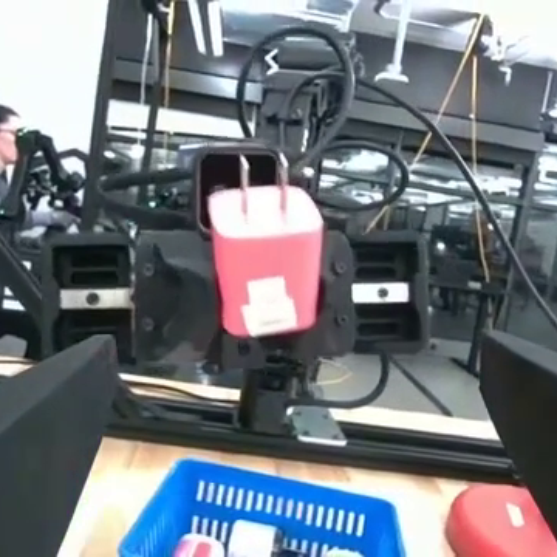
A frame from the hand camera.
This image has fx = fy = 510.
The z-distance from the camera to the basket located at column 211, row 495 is 348mm.
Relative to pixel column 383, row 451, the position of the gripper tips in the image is higher.
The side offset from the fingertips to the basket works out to 46mm left.
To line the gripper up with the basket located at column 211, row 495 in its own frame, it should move 46mm left and 210mm down.
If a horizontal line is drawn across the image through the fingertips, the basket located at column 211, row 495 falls below it.
